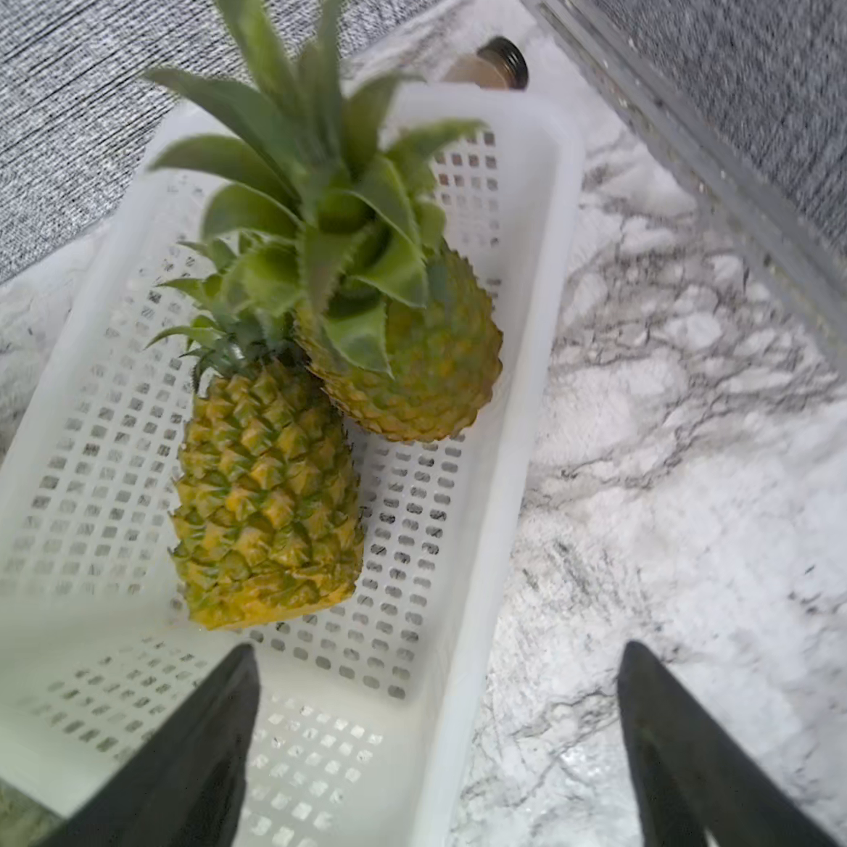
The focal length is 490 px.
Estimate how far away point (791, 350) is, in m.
0.291
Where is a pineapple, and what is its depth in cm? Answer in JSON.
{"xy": [265, 522], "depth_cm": 22.8}
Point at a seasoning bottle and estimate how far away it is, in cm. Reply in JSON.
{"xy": [497, 69], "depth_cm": 35.5}
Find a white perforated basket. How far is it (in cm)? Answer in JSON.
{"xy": [67, 655], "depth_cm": 25.6}
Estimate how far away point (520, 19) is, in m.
0.417
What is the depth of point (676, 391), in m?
0.298
